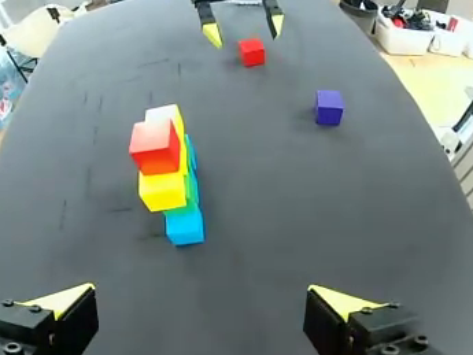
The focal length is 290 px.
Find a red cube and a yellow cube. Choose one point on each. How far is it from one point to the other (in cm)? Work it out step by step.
Red cube: at (154, 150), depth ~ 19.9 cm
Yellow cube: at (163, 191), depth ~ 21.5 cm
Gap in the image plane ~ 2.9 cm
Depth gap = 21.5 - 19.9 = 1.6 cm
Distance = sqrt(gap in the image plane**2 + depth gap**2) = sqrt(2.9**2 + 1.6**2) = 3.3 cm
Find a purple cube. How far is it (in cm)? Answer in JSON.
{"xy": [328, 103], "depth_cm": 30.5}
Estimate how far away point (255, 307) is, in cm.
24.1
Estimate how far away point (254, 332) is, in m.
0.230
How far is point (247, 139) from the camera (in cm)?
33.7
